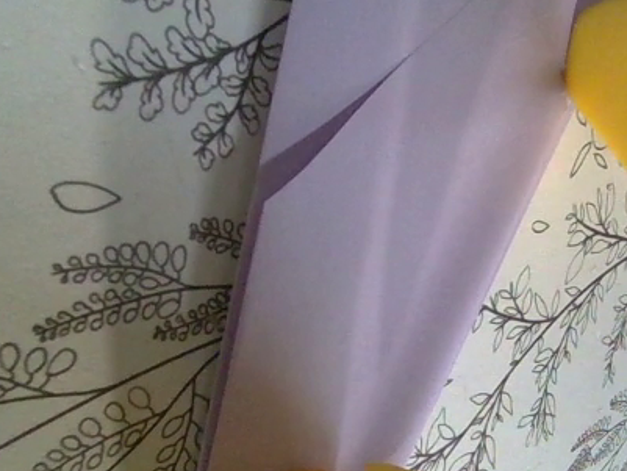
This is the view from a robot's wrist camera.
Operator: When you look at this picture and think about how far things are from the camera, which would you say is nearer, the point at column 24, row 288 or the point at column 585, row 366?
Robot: the point at column 24, row 288
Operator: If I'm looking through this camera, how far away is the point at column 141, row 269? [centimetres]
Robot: 7.1 cm
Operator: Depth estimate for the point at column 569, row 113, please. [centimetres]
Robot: 11.8 cm
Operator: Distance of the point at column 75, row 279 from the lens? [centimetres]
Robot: 6.6 cm
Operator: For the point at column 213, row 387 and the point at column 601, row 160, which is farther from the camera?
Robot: the point at column 601, row 160
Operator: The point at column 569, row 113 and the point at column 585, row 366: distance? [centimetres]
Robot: 6.0 cm
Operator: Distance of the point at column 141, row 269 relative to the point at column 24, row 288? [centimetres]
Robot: 1.3 cm
